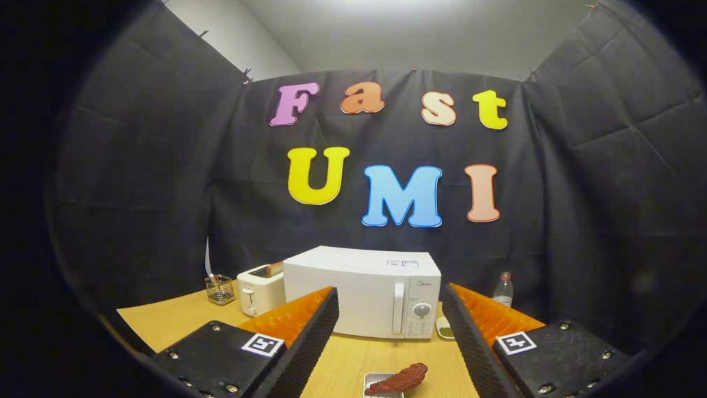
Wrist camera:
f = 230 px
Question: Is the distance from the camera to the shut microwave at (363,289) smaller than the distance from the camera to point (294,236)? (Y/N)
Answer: Y

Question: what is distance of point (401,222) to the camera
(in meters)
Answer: Point (401,222) sits about 0.906 m away.

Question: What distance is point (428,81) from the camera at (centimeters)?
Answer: Roughly 103.7 cm.

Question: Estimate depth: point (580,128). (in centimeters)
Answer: 52.4 cm.

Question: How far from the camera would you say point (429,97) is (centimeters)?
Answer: It's 100.7 cm away.

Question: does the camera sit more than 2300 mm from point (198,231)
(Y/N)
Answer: N

